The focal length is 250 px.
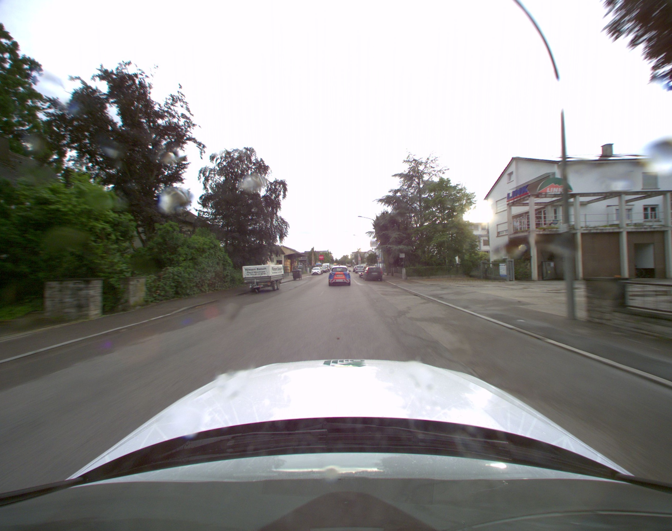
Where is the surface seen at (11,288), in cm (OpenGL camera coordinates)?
(-1136, -82, -867)

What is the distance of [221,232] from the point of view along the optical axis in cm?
2376

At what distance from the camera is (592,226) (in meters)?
18.9

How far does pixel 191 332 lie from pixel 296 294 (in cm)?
815

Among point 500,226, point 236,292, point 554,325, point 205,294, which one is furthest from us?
point 500,226

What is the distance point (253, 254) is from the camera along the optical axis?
22.9 metres

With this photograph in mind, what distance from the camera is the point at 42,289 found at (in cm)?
877

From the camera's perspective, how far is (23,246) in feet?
26.6

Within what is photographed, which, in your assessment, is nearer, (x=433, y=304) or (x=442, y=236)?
(x=433, y=304)

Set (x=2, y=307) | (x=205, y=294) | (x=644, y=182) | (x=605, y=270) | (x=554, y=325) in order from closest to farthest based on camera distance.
(x=554, y=325)
(x=2, y=307)
(x=205, y=294)
(x=605, y=270)
(x=644, y=182)

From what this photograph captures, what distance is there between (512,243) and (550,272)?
3514 millimetres

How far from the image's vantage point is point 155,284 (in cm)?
1155

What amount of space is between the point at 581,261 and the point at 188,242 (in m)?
26.8

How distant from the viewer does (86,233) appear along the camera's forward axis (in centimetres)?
1033

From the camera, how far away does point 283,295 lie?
46.3ft

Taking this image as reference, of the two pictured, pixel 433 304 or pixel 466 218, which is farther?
pixel 466 218

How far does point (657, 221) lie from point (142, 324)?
36.3m

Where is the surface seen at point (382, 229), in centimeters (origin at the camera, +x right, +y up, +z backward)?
(542, 446, -3253)

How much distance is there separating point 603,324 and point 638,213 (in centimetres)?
2543

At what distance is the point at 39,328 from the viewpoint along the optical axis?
7.51m

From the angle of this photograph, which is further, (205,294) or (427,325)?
(205,294)

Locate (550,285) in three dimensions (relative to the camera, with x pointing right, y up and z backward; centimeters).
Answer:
(1277, -130, -1529)

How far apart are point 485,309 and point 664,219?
889 inches
